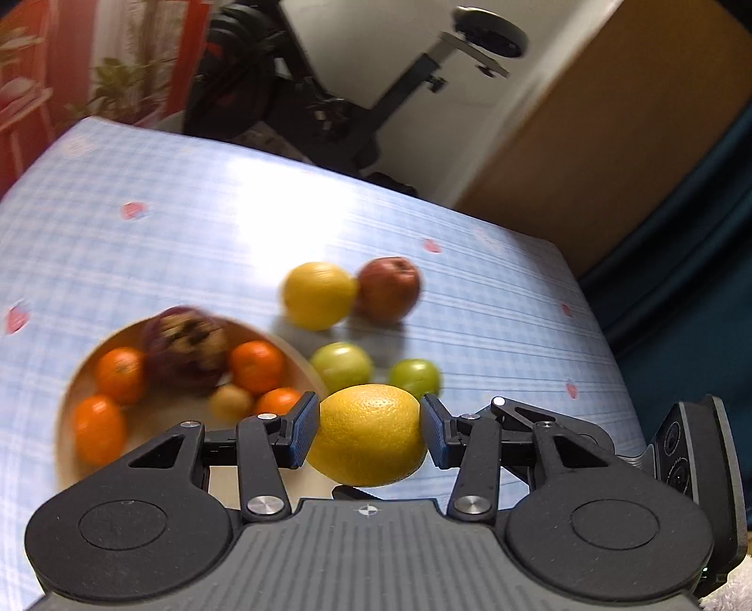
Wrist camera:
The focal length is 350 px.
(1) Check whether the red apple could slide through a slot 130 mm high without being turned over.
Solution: yes
